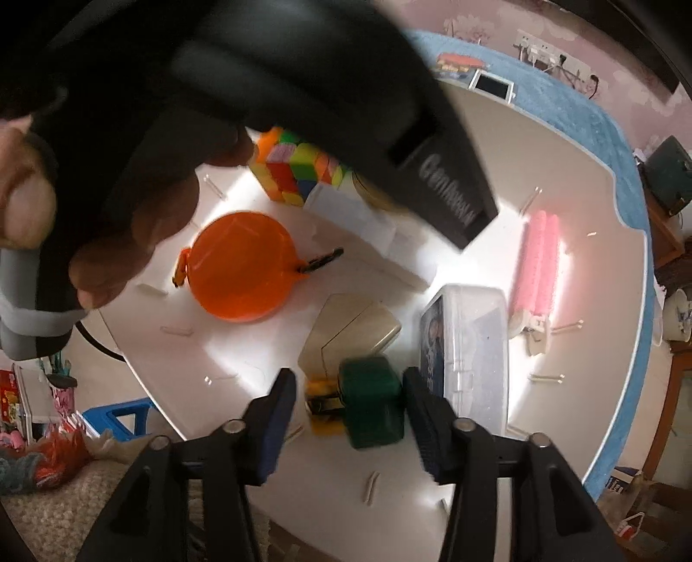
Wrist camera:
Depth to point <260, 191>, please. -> Its depth is about 21.2cm.
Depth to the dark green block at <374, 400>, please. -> Its depth is about 10.0cm.
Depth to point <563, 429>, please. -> Its depth is about 9.1cm.
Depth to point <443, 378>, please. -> Its depth is about 10.9cm.
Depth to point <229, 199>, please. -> Its depth is about 21.5cm.
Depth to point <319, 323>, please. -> Its depth is about 15.4cm.
